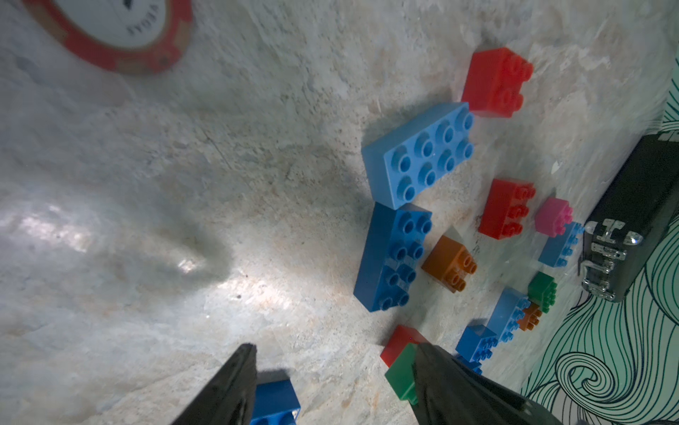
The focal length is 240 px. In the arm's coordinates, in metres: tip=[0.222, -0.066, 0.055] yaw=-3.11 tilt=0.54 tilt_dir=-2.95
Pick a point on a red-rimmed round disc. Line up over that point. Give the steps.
Red-rimmed round disc: pixel (109, 32)
Going straight down, the gripper lands at: (290, 282)
Error right in the picture ≈ -0.050 m
Error up in the picture ≈ 0.104 m
Picture right, in the arm's axes = (cos(yaw), sin(yaw)) = (cos(-3.11), sin(-3.11)) = (-1.000, -0.032)
Picture up, in the arm's axes = (-sin(yaw), cos(yaw)) = (0.032, -1.000)
Move = error right * picture right + error up * picture up = -0.050 * (-1.000, -0.032) + 0.104 * (0.032, -1.000) = (0.053, -0.102) m
New position = tip + move = (0.222, -0.066) + (0.053, -0.102) = (0.275, -0.168) m
Distance to move = sqrt(0.053^2 + (-0.102)^2) = 0.115 m
Lined up to begin with (within 0.02 m)? 0.115 >= 0.02, so no
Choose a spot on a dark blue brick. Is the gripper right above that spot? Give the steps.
Dark blue brick: pixel (276, 400)
Going straight down, the gripper lands at: (290, 282)
Error right in the picture ≈ -0.018 m
Error up in the picture ≈ -0.067 m
Picture right, in the arm's axes = (cos(yaw), sin(yaw)) = (cos(-3.11), sin(-3.11)) = (-1.000, -0.032)
Picture up, in the arm's axes = (-sin(yaw), cos(yaw)) = (0.032, -1.000)
Move = error right * picture right + error up * picture up = -0.018 * (-1.000, -0.032) + (-0.067) * (0.032, -1.000) = (0.016, 0.068) m
New position = tip + move = (0.222, -0.066) + (0.016, 0.068) = (0.238, 0.002) m
Distance to move = sqrt(0.016^2 + 0.068^2) = 0.070 m
Lined up (within 0.02 m)? 0.070 >= 0.02, so no
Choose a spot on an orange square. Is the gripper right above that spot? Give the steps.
Orange square: pixel (448, 262)
Going straight down, the gripper lands at: (290, 282)
Error right in the picture ≈ 0.122 m
Error up in the picture ≈ -0.019 m (as if seen from straight overhead; perspective puts the point's pixel above the landing spot)
Picture right, in the arm's axes = (cos(yaw), sin(yaw)) = (cos(-3.11), sin(-3.11)) = (-1.000, -0.032)
Picture up, in the arm's axes = (-sin(yaw), cos(yaw)) = (0.032, -1.000)
Move = error right * picture right + error up * picture up = 0.122 * (-1.000, -0.032) + (-0.019) * (0.032, -1.000) = (-0.123, 0.015) m
New position = tip + move = (0.222, -0.066) + (-0.123, 0.015) = (0.099, -0.051) m
Distance to move = sqrt((-0.123)^2 + 0.015^2) = 0.124 m
Lined up (within 0.02 m)? 0.124 >= 0.02, so no
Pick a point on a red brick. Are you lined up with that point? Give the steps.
Red brick: pixel (399, 342)
Going straight down, the gripper lands at: (290, 282)
Error right in the picture ≈ 0.088 m
Error up in the picture ≈ -0.087 m
Picture right, in the arm's axes = (cos(yaw), sin(yaw)) = (cos(-3.11), sin(-3.11)) = (-1.000, -0.032)
Picture up, in the arm's axes = (-sin(yaw), cos(yaw)) = (0.032, -1.000)
Move = error right * picture right + error up * picture up = 0.088 * (-1.000, -0.032) + (-0.087) * (0.032, -1.000) = (-0.091, 0.084) m
New position = tip + move = (0.222, -0.066) + (-0.091, 0.084) = (0.131, 0.018) m
Distance to move = sqrt((-0.091)^2 + 0.084^2) = 0.124 m
Lined up (within 0.02 m)? 0.124 >= 0.02, so no
